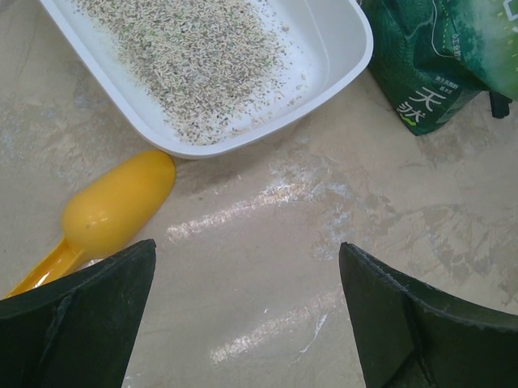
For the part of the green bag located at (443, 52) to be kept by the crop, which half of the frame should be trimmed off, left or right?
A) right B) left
B)
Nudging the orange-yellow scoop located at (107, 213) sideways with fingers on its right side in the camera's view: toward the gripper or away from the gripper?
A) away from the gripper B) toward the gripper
A)
